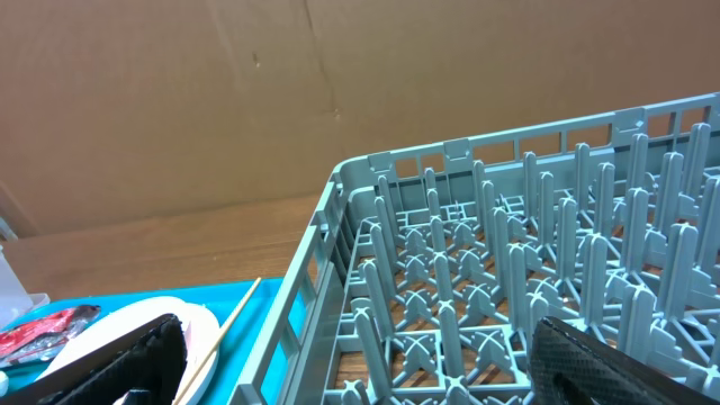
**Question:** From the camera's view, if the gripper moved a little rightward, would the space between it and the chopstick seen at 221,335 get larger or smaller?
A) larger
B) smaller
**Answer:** A

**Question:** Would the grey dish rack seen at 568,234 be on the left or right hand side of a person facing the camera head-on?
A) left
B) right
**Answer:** A

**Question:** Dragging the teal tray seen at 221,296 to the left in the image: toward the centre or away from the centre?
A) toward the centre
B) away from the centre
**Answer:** B

